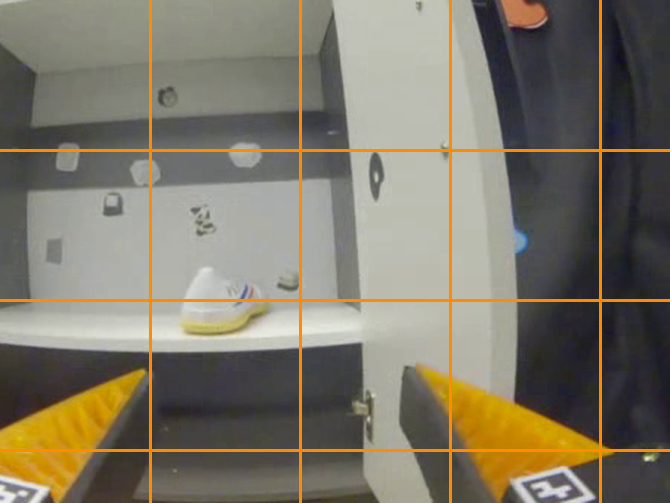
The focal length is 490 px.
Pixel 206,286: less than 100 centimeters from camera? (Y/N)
Y.
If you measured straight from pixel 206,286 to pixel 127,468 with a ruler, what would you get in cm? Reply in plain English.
Estimated: 34.4 centimeters.
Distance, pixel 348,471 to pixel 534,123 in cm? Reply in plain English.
Just about 87.7 centimeters.
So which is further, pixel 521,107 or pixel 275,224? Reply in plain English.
Pixel 521,107, it's more distant.
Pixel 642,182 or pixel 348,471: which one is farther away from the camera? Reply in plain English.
That would be pixel 642,182.
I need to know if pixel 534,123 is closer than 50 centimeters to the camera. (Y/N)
N.
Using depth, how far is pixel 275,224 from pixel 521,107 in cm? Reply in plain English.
I'd say 63.4 centimeters.
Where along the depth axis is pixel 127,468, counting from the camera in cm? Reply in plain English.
Pixel 127,468 sits about 11.0 centimeters away.
